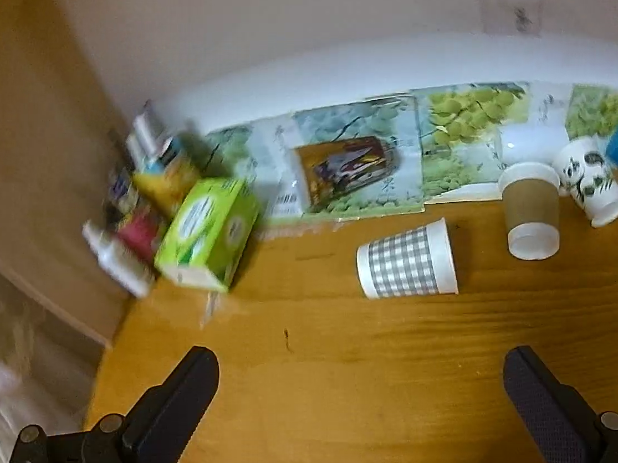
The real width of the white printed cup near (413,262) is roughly six centimetres.
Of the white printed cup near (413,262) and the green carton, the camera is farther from the green carton.
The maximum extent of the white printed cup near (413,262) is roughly nine centimetres.
